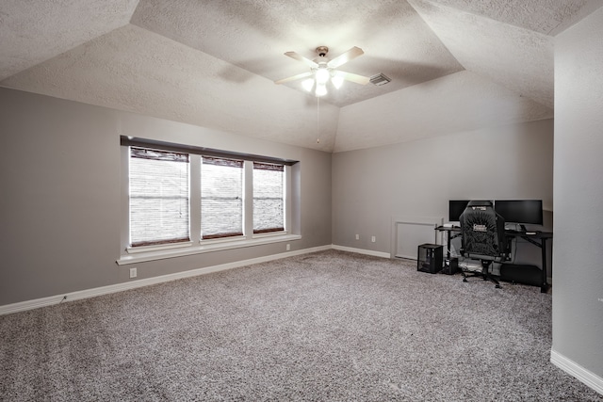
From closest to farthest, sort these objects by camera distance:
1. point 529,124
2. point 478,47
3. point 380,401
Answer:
point 380,401 → point 478,47 → point 529,124

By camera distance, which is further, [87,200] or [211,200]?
[211,200]

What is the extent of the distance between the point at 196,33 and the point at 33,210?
2673 millimetres

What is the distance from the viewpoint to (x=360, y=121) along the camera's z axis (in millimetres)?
5352

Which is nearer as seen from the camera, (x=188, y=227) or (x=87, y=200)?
(x=87, y=200)

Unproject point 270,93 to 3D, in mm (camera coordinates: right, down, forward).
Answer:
(-482, -1692, 4285)

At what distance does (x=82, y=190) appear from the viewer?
11.0 ft

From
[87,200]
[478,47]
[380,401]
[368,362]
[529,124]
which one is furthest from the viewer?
[529,124]

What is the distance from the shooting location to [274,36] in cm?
287

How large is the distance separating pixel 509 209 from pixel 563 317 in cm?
254

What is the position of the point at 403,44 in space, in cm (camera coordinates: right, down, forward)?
(113, -173, 300)

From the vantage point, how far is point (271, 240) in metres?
5.50

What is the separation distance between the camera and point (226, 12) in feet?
8.21

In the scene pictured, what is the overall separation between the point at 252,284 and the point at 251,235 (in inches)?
63.4

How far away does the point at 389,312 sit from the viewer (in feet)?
9.64

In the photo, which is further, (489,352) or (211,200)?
(211,200)

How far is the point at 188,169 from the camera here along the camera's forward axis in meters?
4.56

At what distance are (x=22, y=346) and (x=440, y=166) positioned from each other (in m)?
5.89

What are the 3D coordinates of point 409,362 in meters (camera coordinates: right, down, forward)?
(0.80, 1.20, 2.01)

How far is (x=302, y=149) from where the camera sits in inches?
235

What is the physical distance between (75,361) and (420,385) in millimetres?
2475

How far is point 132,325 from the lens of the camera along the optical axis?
2646mm

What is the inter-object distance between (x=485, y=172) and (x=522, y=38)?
289cm
